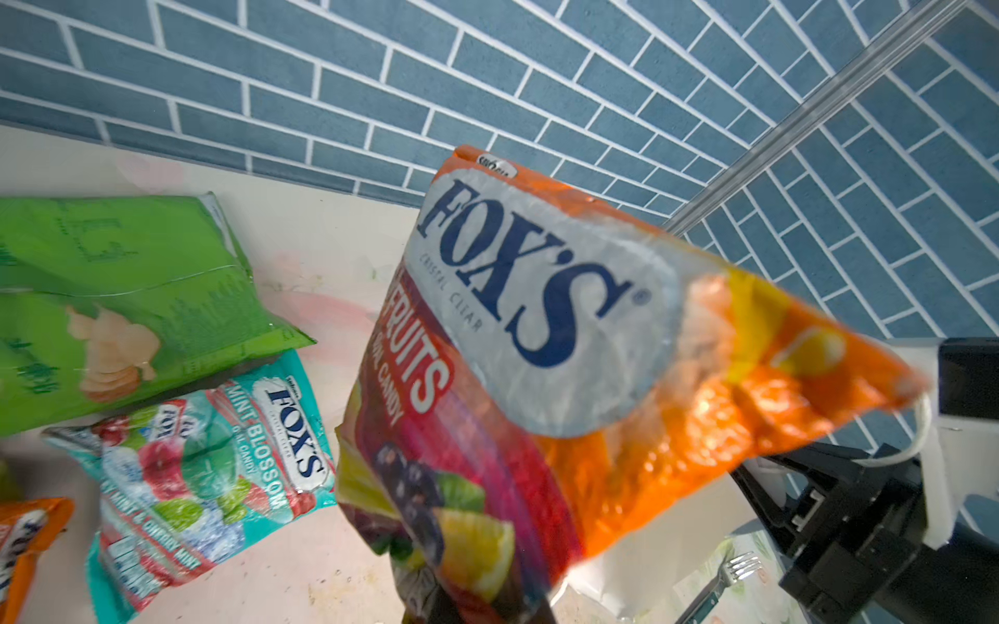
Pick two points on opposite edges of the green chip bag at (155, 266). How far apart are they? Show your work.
Physical size ≈ 14.4 cm
Edges: (154, 196), (157, 397)
Apparent size = √((157 - 154)² + (397 - 196)²) = 201 px
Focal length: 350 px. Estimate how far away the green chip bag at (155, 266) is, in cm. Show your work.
Depth = focal length · physical size / apparent size = 350 · 14.4 / 201 = 25.1 cm
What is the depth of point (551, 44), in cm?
38.9
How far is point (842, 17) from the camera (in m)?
0.454
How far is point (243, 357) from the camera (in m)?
0.279
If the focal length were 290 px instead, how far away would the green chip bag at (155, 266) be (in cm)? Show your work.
Depth = focal length · physical size / apparent size = 290 · 14.4 / 201 = 20.8 cm
